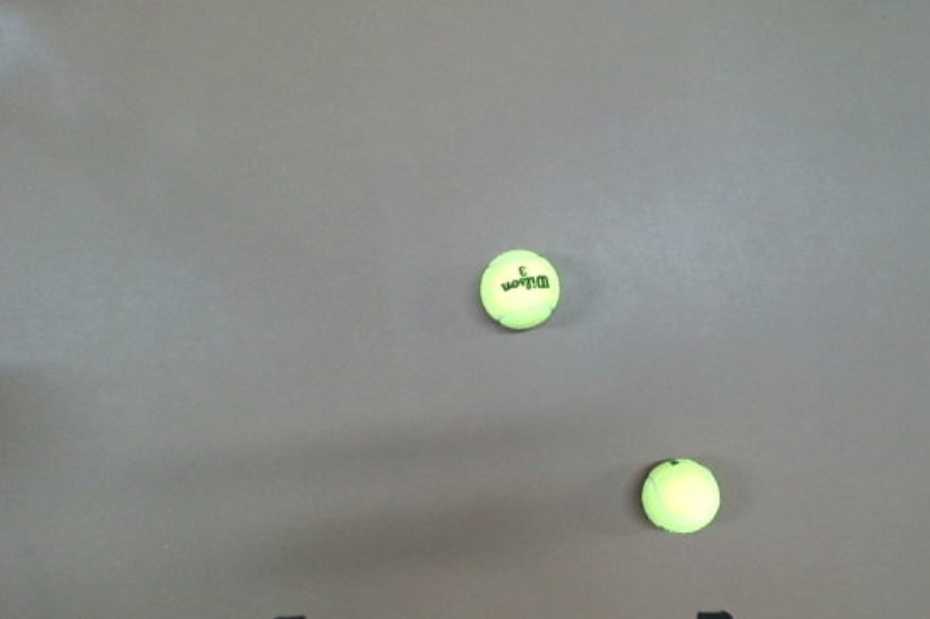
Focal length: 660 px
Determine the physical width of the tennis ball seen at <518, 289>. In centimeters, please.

6.6 centimeters

